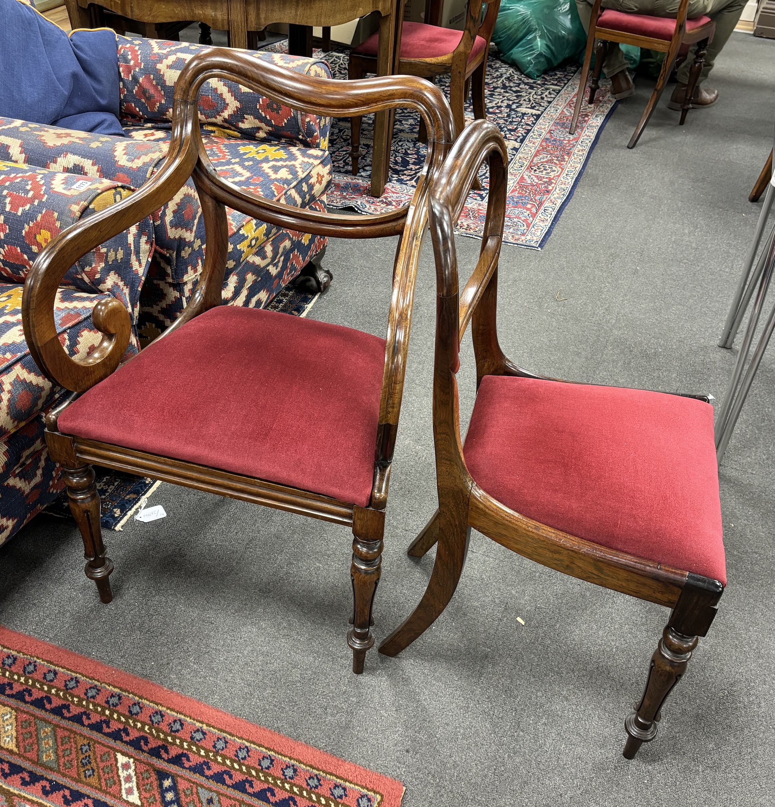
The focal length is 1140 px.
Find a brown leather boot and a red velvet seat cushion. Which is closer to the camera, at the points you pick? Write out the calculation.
Brown leather boot: pixel (698, 99), depth ≈ 477.1 cm
Red velvet seat cushion: pixel (250, 400), depth ≈ 190.1 cm
Compare the depths: 190.1 < 477.1
Closer to the camera: red velvet seat cushion
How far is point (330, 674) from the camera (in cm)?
205.9
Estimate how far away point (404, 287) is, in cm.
174.5
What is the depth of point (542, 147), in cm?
424.5
